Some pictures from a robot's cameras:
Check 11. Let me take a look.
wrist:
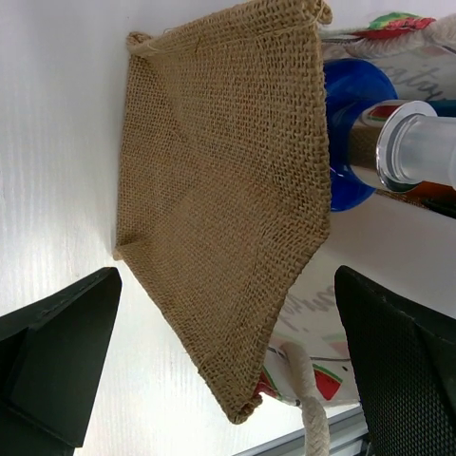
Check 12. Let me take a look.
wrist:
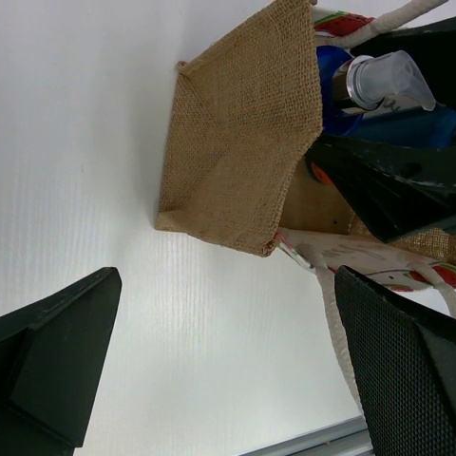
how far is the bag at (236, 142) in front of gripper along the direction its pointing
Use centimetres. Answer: 12.5 cm
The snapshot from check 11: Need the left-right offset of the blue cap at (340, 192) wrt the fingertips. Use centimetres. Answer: right by 4.2 cm
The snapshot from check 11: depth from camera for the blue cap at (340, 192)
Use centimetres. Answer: 13.3 cm
